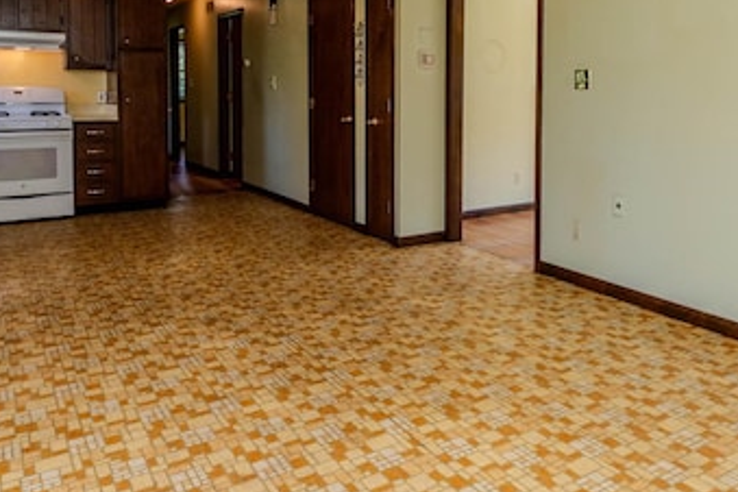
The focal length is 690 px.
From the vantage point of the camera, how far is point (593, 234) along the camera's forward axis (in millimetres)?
4329

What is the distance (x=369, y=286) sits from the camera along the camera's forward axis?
14.9 feet

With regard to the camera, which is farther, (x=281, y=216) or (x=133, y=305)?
(x=281, y=216)

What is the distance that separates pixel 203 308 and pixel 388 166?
2188 mm

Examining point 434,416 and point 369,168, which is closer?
point 434,416

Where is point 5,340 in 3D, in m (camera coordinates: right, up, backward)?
(-1.81, -0.46, -3.61)

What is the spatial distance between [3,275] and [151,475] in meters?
3.07

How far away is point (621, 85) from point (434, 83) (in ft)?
6.16

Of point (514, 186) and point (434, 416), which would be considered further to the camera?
point (514, 186)

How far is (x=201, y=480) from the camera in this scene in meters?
2.33

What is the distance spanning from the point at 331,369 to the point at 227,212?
14.0 feet

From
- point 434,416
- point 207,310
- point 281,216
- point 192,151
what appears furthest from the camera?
point 192,151

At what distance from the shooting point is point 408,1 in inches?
208

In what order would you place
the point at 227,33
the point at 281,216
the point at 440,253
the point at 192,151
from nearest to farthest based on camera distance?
the point at 440,253, the point at 281,216, the point at 227,33, the point at 192,151

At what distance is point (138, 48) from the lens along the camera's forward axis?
23.2 ft

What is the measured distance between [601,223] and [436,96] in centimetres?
193

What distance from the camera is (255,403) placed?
9.43 feet

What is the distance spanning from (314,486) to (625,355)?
1754 mm

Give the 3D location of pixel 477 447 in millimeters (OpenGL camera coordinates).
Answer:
(390, -702, -2498)

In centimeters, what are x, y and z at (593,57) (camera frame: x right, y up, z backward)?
(141, 118, -413)

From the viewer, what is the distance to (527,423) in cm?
266

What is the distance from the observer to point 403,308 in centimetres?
407

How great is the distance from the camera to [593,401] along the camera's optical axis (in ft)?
9.30
